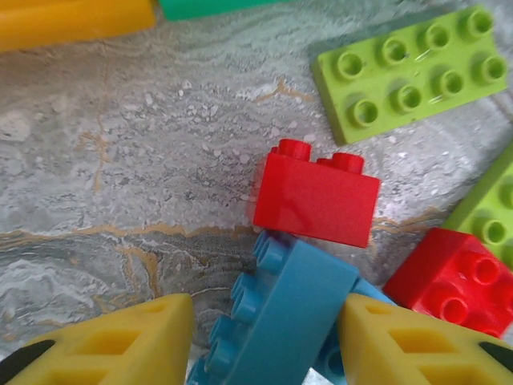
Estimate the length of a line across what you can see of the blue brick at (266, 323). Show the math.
True size: about 2.5 cm
Edge pixels: (233, 307), (319, 350)
Apparent size = sqrt((319 - 233)^2 + (350 - 307)^2) = 96 px
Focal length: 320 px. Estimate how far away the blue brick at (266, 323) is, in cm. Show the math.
Distance = focal length * true size / apparent size = 320 * 2.5 / 96 = 8.3 cm
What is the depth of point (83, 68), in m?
0.105
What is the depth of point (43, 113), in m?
0.104
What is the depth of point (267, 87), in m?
0.112
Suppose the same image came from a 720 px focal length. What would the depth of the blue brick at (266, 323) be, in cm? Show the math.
Distance = focal length * true size / apparent size = 720 * 2.5 / 96 = 18.8 cm
